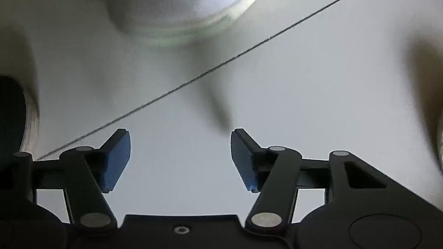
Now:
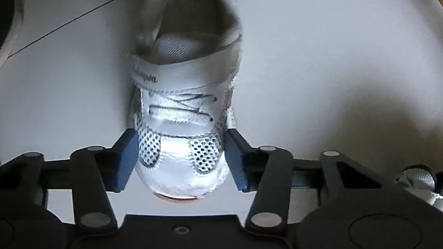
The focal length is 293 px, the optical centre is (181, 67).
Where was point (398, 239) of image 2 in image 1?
on the gripper
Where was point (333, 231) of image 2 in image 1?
on the gripper
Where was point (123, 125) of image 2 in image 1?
out of view
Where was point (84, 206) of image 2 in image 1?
on the gripper
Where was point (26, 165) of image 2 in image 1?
on the gripper
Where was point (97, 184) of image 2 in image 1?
on the gripper
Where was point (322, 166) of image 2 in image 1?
on the gripper
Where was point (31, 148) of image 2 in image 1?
out of view
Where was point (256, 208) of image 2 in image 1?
on the gripper
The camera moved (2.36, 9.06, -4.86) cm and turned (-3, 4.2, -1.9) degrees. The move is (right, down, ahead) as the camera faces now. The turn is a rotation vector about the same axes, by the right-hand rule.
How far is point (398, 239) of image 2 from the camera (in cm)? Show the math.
Match in image 1: it moves with the camera, so can't triangulate
Depth by eye: about 4.1 cm
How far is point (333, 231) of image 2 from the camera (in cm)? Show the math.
Match in image 1: it moves with the camera, so can't triangulate
Depth by eye: about 4.8 cm
